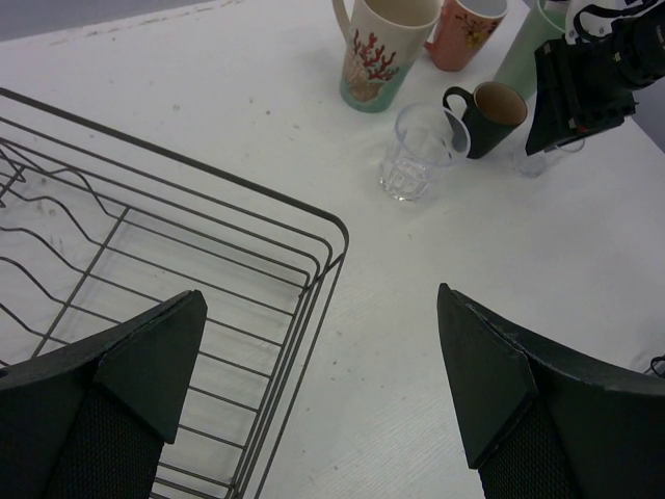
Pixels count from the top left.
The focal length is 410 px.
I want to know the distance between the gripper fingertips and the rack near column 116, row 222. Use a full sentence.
The distance separating the rack from the fingertips is 34.3 centimeters.
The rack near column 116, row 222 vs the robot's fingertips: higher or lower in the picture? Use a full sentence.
In the picture, the rack near column 116, row 222 appears higher than the robot's fingertips.
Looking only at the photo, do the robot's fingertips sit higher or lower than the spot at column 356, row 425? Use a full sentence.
The robot's fingertips are higher in the photo.
